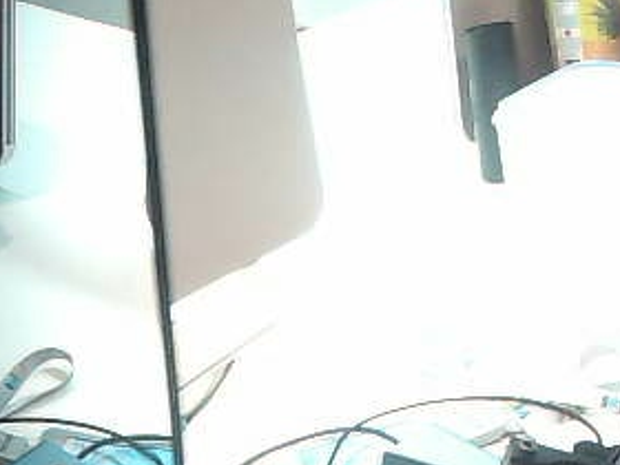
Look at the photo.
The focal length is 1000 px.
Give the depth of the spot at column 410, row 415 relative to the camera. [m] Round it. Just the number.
0.72
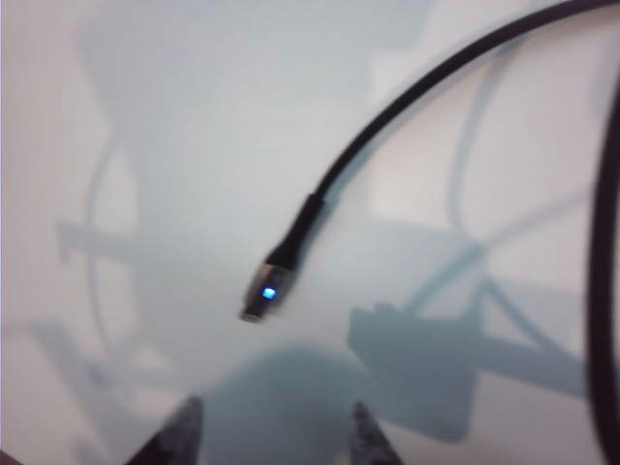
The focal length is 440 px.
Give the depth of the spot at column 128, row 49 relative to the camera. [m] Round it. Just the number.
0.15
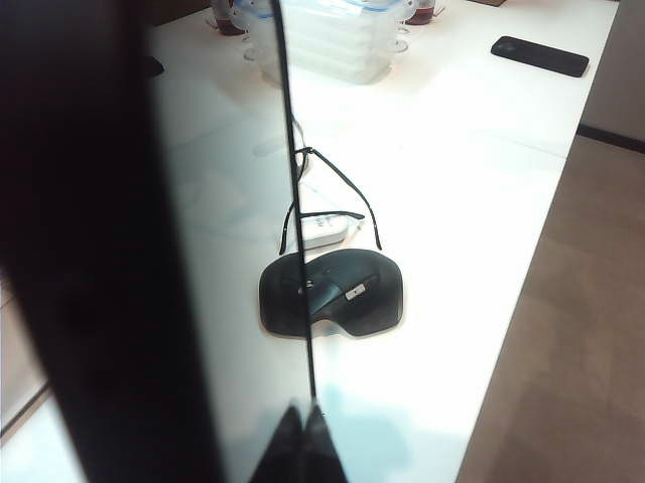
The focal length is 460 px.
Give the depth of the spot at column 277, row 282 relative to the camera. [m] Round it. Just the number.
0.40
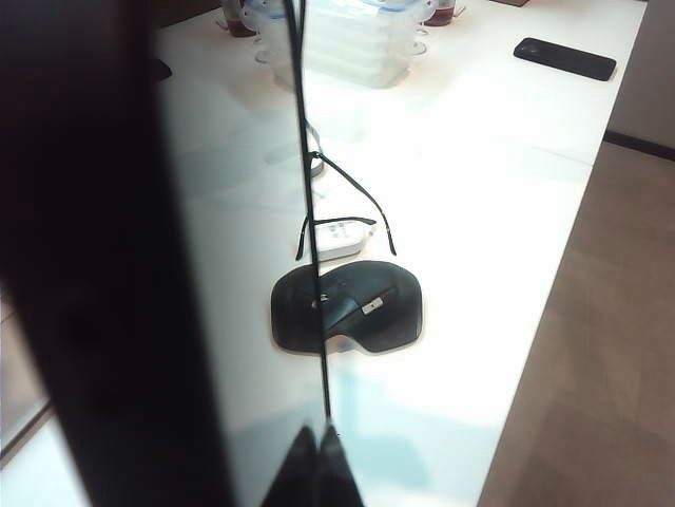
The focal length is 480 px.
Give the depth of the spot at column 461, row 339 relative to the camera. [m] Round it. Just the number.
0.40
